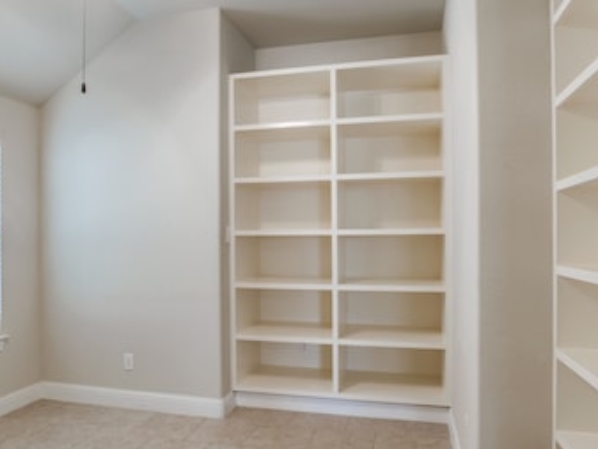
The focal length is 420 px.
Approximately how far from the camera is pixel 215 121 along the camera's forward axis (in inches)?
110

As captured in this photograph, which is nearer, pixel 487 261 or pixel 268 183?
pixel 487 261

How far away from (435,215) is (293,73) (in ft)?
4.64

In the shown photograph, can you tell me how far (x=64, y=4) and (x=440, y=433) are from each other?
346 cm

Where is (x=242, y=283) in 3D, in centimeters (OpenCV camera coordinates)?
(-41, 42, 296)

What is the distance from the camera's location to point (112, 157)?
299 centimetres

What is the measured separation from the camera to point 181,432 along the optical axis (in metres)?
2.57

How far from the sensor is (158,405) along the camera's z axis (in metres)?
2.86

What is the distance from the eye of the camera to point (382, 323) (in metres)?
3.13

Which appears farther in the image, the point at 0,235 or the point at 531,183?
the point at 0,235

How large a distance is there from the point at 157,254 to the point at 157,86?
45.7 inches

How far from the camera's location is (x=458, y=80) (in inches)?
86.6

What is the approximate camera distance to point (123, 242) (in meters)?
2.96

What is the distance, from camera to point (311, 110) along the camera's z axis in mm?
3272

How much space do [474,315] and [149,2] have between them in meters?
2.66

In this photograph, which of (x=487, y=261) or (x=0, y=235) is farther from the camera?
(x=0, y=235)

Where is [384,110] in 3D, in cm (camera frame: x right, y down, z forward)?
(63, -84, 319)

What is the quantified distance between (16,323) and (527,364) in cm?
322

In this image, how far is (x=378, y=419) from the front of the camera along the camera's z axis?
9.02 feet

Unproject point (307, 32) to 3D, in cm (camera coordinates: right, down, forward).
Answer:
(6, -142, 320)

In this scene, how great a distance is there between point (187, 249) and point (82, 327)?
3.41 feet
